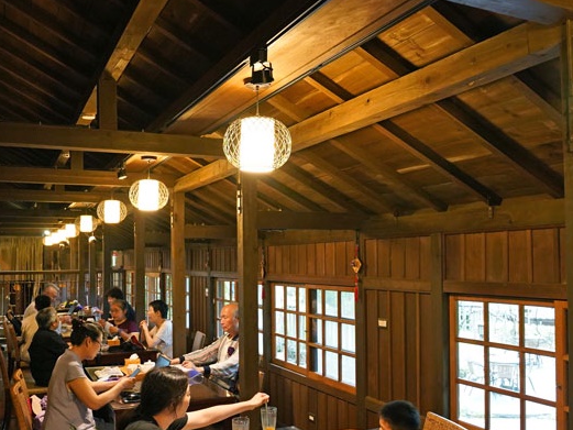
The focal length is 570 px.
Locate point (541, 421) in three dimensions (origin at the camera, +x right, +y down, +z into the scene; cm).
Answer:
(172, 139, 373)

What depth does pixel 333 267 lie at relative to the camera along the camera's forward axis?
239 inches

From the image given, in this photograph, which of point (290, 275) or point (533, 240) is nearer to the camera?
point (533, 240)

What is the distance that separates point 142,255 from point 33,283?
1145 cm

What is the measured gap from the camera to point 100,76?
4222 mm

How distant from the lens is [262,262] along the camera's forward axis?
24.8 feet

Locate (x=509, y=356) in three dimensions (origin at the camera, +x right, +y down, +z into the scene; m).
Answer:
(1.59, 1.02, 3.99)

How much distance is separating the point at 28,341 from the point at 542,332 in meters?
5.77

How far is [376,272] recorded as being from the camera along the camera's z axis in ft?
17.8

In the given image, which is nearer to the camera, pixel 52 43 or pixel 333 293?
pixel 52 43

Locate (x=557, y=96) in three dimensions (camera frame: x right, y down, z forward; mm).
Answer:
(1316, -569, 2820)

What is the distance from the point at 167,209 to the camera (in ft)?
27.9

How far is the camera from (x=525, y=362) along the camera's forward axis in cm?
387

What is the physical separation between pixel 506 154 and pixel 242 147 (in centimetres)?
160

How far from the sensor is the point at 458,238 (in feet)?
14.5

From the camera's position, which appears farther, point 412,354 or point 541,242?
point 412,354

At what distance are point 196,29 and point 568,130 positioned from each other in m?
2.29

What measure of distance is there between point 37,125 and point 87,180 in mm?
2137

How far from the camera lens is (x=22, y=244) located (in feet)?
59.8

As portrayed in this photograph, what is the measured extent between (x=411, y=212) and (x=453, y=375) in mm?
1390

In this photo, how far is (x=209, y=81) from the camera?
3278 millimetres

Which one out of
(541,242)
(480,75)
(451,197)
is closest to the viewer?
(480,75)

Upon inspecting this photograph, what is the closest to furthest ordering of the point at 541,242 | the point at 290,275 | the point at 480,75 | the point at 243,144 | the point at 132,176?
the point at 480,75 → the point at 243,144 → the point at 541,242 → the point at 132,176 → the point at 290,275
